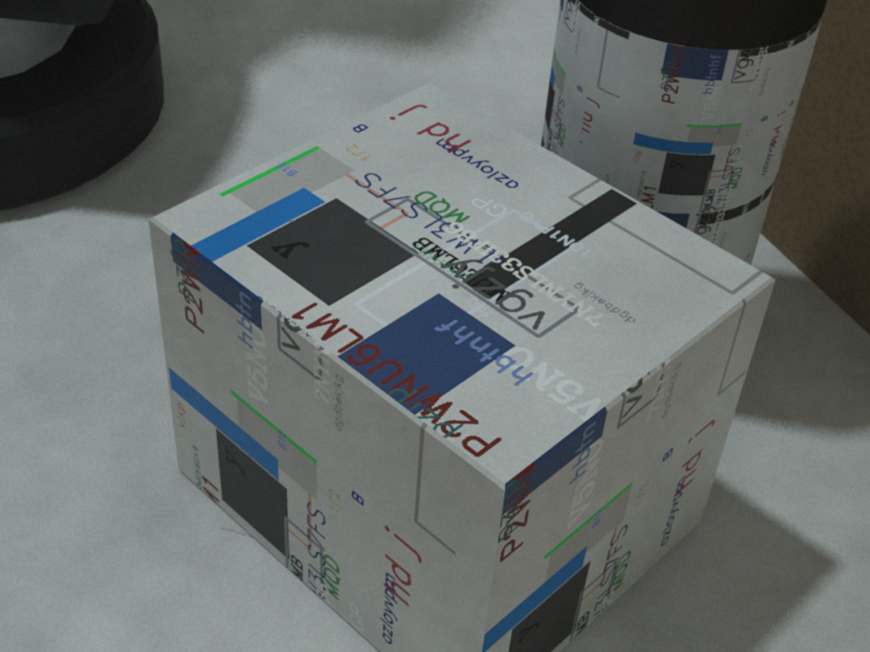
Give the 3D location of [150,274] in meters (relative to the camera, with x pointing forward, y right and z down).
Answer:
(0.412, -0.093, -0.017)

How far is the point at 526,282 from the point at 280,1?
0.314 metres

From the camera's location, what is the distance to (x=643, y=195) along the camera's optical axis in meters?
0.336

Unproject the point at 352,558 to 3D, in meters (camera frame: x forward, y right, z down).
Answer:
(0.298, -0.019, 0.055)

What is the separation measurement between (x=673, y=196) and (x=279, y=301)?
118mm

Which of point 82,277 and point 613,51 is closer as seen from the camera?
point 613,51

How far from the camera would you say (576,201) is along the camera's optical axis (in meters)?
0.306

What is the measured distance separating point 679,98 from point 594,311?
0.232ft

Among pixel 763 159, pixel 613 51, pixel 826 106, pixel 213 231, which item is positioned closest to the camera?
pixel 213 231

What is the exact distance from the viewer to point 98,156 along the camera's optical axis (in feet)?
1.446

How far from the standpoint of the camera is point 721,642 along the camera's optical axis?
0.319 m

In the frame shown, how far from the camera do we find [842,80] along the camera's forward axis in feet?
1.283

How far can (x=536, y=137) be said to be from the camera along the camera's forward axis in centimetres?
48.5

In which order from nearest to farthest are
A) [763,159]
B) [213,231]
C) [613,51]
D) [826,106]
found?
[213,231]
[613,51]
[763,159]
[826,106]

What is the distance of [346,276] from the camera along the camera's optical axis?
0.280m

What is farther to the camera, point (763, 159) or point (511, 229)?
point (763, 159)

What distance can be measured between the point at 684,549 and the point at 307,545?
0.103 meters

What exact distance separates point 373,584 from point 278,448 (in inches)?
1.54

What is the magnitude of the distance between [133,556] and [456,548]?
0.108 metres

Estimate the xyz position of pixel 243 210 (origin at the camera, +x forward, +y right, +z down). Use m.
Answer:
(0.296, -0.045, -0.027)

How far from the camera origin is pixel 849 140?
395mm

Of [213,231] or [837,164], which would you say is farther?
[837,164]

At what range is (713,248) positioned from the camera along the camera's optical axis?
295 mm
